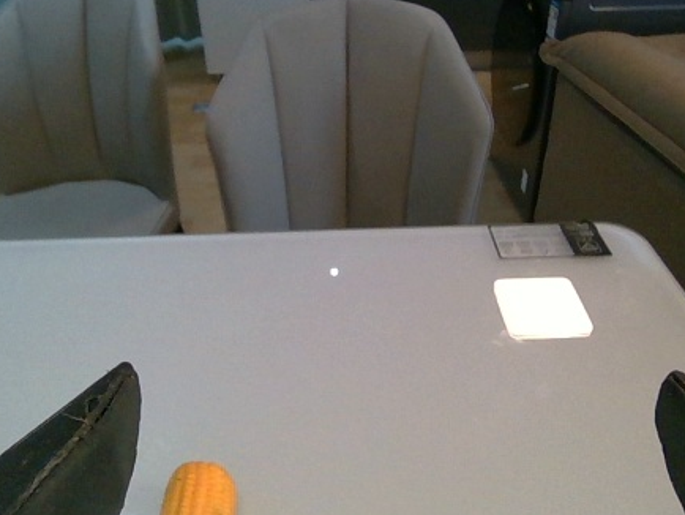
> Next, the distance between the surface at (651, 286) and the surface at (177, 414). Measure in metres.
0.537 m
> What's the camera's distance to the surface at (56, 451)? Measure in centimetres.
7.8 cm
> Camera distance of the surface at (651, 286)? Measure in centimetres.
71.9 cm
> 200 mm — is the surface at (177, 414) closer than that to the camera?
no
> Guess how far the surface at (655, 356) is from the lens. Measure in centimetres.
62.3 cm
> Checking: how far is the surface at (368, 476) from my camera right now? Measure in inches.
19.9 in
